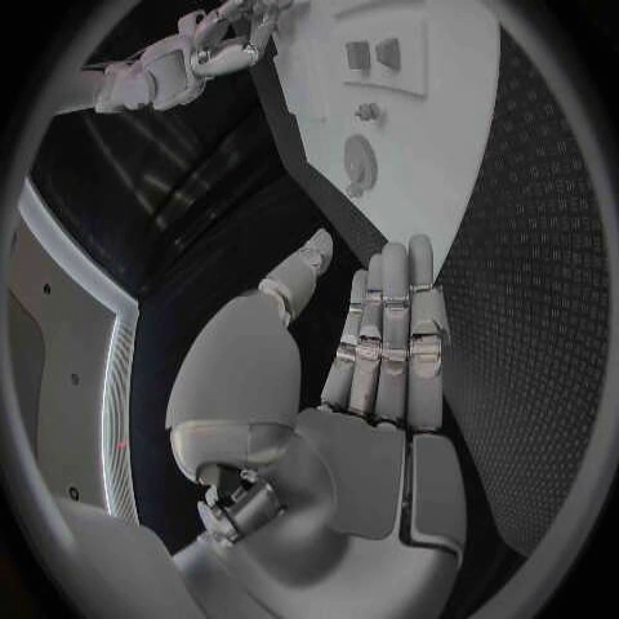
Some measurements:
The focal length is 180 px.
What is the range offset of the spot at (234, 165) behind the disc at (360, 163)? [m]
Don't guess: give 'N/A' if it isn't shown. 1.023 meters.
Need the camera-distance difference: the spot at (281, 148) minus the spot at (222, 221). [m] -0.898 meters.
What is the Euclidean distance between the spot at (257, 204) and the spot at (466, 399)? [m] 1.507 meters.
